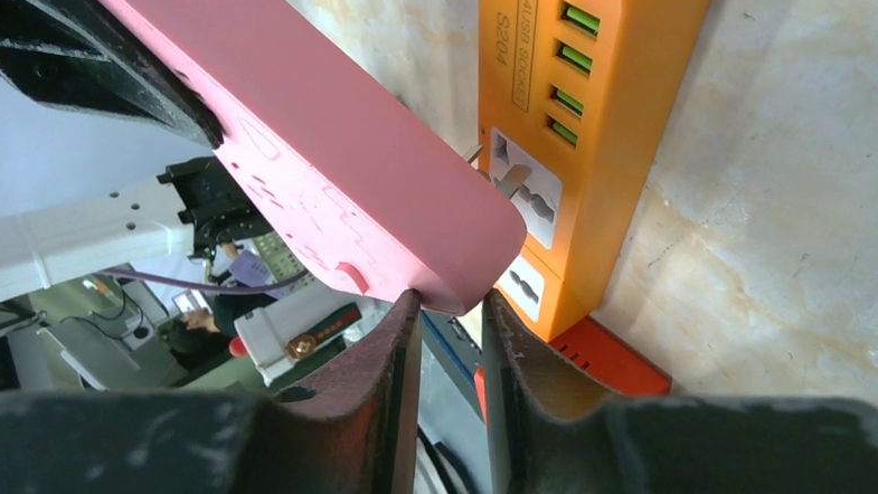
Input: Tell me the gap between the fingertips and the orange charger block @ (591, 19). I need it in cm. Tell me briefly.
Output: Approximately 8.5 centimeters.
